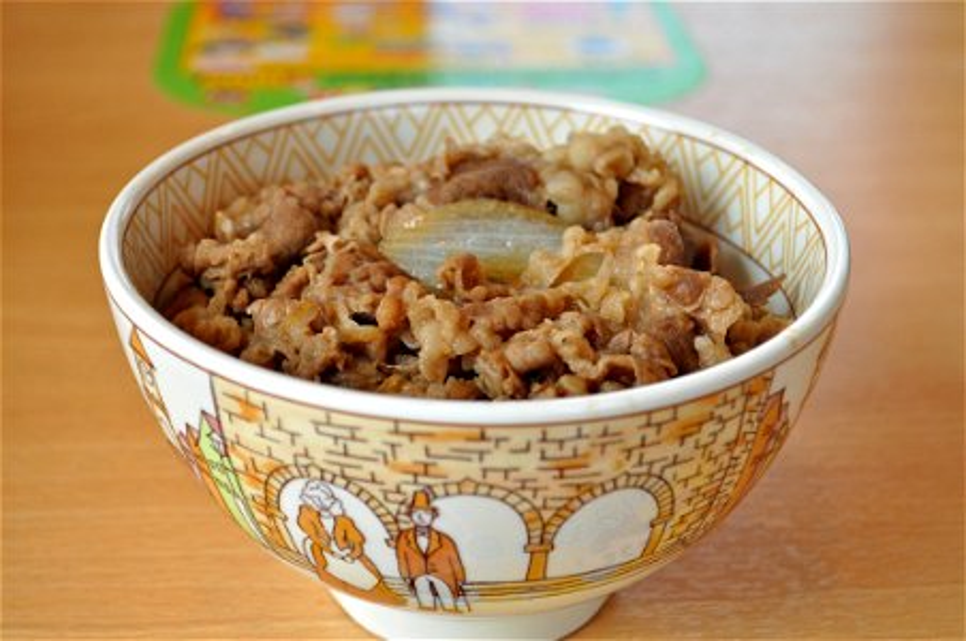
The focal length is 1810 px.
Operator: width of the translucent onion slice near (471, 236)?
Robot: approximately 0.7 inches
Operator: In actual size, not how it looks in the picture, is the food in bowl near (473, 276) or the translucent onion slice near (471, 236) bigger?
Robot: the food in bowl
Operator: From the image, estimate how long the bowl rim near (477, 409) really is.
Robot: approximately 5.3 inches
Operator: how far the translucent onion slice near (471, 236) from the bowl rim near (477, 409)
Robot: approximately 3.4 inches
